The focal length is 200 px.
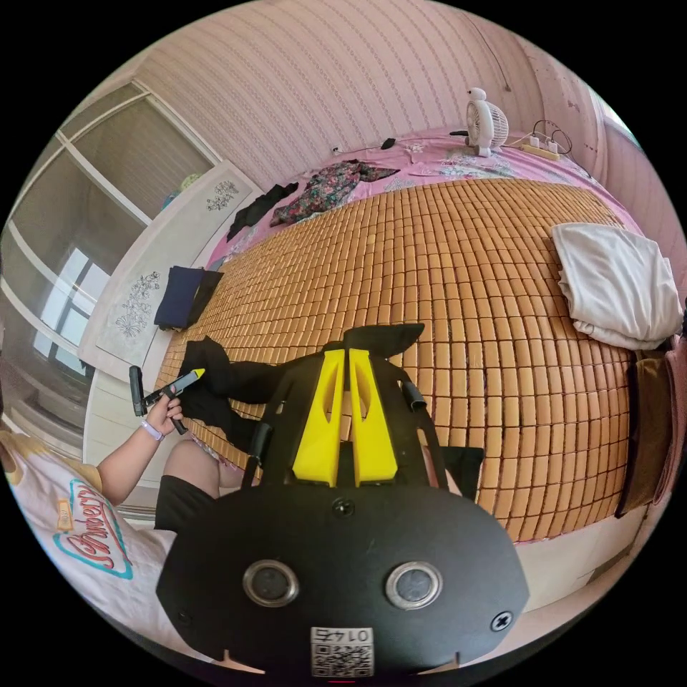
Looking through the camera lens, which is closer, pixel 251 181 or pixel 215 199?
pixel 215 199

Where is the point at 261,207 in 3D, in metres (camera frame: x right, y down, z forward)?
(-0.553, -0.950, 1.080)

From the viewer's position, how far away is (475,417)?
218mm

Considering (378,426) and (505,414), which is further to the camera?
(505,414)

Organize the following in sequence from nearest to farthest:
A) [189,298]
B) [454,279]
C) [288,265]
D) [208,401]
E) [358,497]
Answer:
1. [358,497]
2. [454,279]
3. [208,401]
4. [288,265]
5. [189,298]

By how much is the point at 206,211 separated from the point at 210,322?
1110mm

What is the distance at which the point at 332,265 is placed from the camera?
18.95 inches

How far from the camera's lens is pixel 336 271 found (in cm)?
46.7

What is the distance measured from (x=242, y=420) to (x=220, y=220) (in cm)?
157.6

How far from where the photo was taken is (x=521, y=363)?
0.21 metres

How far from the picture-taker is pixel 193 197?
0.97 meters

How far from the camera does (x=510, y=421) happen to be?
7.62 inches

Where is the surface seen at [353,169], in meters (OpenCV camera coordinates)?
(0.044, -0.801, 0.680)

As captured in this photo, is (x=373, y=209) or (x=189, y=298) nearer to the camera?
(x=373, y=209)

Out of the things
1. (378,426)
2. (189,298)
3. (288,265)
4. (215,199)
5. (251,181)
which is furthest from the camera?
(251,181)

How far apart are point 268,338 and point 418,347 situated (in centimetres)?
34.7

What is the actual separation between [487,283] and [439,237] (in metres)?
0.16

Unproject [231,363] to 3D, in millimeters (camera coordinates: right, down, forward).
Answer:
(-300, 37, 485)

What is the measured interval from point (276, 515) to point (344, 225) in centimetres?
65.7

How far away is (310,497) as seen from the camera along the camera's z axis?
0.05 metres

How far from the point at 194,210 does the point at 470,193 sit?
1.67m

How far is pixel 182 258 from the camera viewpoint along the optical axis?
3.224 feet

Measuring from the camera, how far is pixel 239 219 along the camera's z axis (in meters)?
1.14
